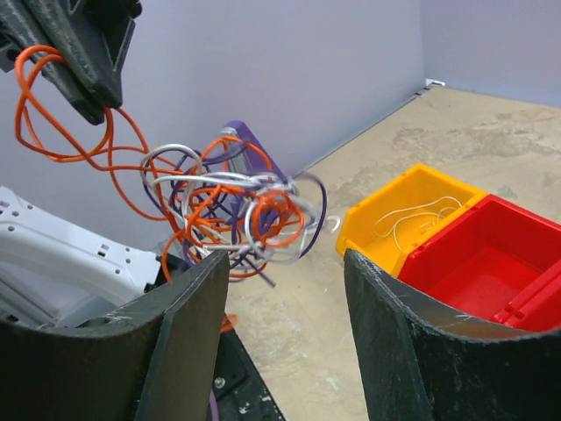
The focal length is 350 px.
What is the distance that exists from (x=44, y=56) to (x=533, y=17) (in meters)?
0.797

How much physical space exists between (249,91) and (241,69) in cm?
4.4

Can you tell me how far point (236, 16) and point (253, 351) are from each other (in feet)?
1.855

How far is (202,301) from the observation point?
10.3 centimetres

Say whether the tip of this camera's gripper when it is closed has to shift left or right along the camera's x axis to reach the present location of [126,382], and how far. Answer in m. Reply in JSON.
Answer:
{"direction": "left", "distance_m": 0.026}

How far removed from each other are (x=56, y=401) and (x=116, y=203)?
68.3 centimetres

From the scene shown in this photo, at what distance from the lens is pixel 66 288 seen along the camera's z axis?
0.668 meters

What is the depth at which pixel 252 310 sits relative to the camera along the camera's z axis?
0.530 m

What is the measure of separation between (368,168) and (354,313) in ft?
1.970

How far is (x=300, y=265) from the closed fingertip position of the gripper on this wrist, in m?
0.420

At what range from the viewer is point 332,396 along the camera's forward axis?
1.305 feet

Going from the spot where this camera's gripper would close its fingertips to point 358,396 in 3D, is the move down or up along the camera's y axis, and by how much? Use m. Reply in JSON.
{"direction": "down", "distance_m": 0.186}

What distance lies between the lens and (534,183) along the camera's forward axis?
20.63 inches

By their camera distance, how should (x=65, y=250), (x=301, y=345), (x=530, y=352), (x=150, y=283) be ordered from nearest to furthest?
(x=530, y=352) < (x=65, y=250) < (x=150, y=283) < (x=301, y=345)

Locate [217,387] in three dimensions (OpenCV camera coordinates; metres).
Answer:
(-0.090, 0.222, 0.444)

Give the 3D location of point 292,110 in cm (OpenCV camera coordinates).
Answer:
(1.0, -22.9, 75.2)

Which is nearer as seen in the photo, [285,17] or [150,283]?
[150,283]

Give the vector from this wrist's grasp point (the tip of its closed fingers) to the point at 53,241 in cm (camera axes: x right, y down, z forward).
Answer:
(-24.6, 0.9, 21.1)

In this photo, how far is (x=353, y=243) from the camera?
19.72 inches

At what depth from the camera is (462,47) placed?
77.1 cm

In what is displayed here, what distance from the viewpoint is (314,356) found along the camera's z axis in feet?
1.450

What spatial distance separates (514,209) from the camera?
40.7 centimetres

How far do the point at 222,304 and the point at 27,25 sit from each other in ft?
0.398

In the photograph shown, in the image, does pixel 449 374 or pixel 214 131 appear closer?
pixel 449 374

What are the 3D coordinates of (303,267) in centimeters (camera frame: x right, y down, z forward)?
(2.6, 8.4, 55.8)

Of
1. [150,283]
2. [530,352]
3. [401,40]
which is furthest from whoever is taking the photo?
[401,40]

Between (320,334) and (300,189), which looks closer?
(320,334)
